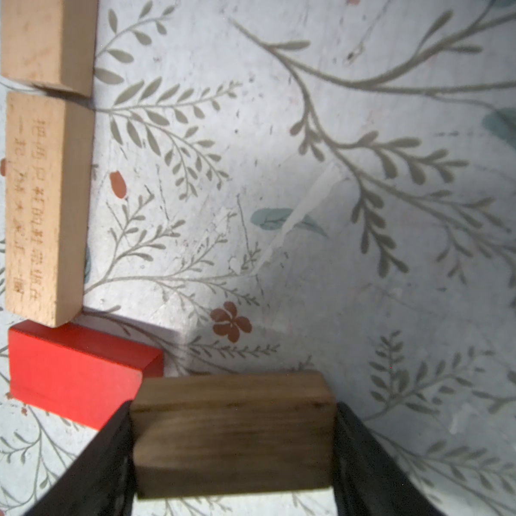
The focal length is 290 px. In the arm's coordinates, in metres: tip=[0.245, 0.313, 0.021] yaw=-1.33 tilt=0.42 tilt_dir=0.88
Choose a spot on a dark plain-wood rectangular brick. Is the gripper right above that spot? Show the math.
Dark plain-wood rectangular brick: at (234, 434)
Going straight down, the gripper lands at: (240, 418)
Offset right in the picture ~ 0.003 m
Offset up in the picture ~ 0.007 m (measured in the arm's xy plane; from this camera angle, the point appears below the landing spot)
Picture right, in the arm's axes = (cos(yaw), sin(yaw)) = (cos(-1.33), sin(-1.33)) = (0.238, -0.971)
Picture up, in the arm's axes = (-sin(yaw), cos(yaw)) = (0.971, 0.238)
Move = offset right * picture right + offset up * picture up = 0.003 * (0.238, -0.971) + 0.007 * (0.971, 0.238) = (0.008, -0.001) m
Target = tip + move = (0.245, 0.313) + (0.008, -0.001) = (0.253, 0.312) m
Distance to move = sqrt(0.008**2 + (-0.001)**2) = 0.008 m
Lined up (within 0.02 m)? 0.008 < 0.02, so yes
